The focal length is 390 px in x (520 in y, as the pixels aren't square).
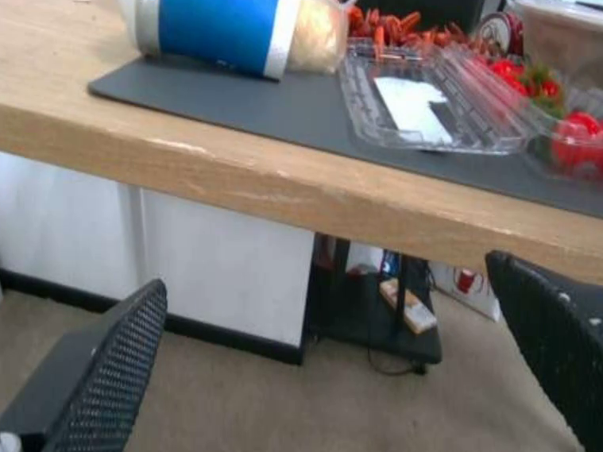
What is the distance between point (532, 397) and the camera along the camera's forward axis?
3.848 feet

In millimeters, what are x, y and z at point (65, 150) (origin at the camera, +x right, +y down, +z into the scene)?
(-130, -31, 209)

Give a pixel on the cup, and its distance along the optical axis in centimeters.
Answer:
(217, 13), 27.3 centimeters

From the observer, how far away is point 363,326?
3.778 feet

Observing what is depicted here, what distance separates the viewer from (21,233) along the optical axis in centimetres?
104.8

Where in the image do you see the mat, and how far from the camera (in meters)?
(229, 102), 0.256 meters

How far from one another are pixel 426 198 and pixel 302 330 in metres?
0.89

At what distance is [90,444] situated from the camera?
0.08 meters

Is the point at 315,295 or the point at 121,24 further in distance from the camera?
the point at 315,295

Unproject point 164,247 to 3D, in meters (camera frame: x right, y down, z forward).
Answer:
(-0.364, 0.044, 1.013)

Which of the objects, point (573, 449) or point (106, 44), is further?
point (573, 449)

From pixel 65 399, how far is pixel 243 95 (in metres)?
0.22

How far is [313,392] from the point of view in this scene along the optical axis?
1.05m

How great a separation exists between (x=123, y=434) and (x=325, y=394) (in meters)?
1.01

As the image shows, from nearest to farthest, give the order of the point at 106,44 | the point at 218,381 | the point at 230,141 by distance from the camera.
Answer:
1. the point at 230,141
2. the point at 106,44
3. the point at 218,381

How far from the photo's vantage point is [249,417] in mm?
957

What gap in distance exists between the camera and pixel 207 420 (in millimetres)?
930

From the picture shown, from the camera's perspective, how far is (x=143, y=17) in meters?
0.27

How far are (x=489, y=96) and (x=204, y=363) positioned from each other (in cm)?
93.4
